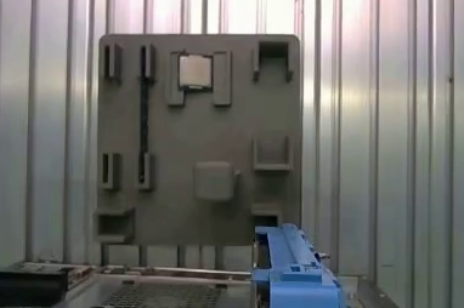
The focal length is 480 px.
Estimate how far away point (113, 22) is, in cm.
51.0
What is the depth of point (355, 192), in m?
0.506
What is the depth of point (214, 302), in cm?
37.6
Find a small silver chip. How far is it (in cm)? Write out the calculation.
Location: (193, 64)
Edge pixels: (195, 53), (195, 89)
Size in the image = 89 - 53 = 36 px
Actual size ≈ 3.6 cm
Distance = focal length * actual size / size in the image = 480 * 3.6 / 36 = 48.0 cm
